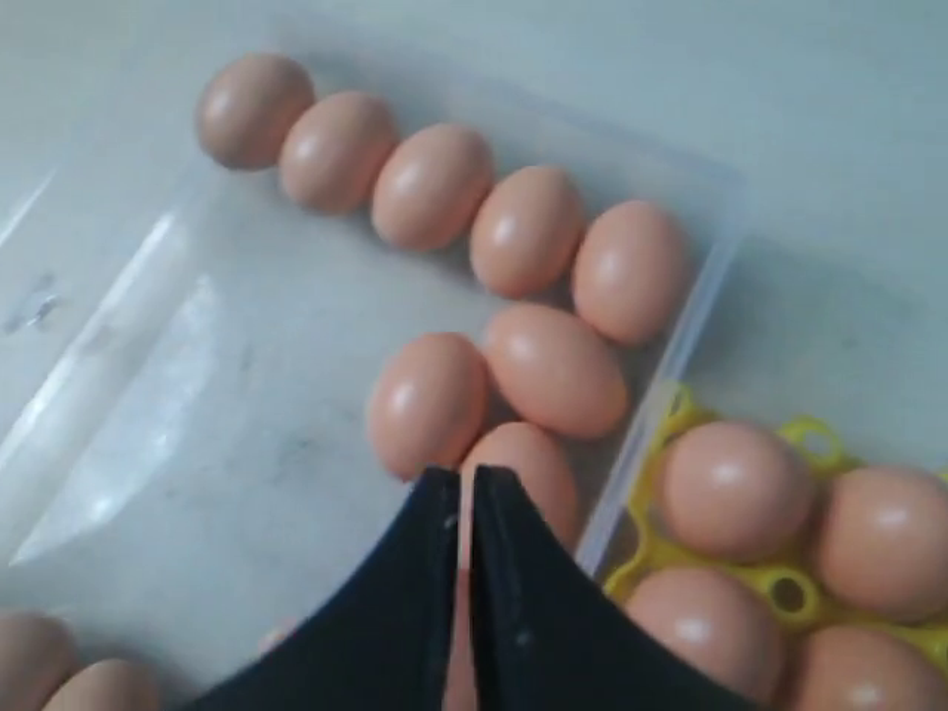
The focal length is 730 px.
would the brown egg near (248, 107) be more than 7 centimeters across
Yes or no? No
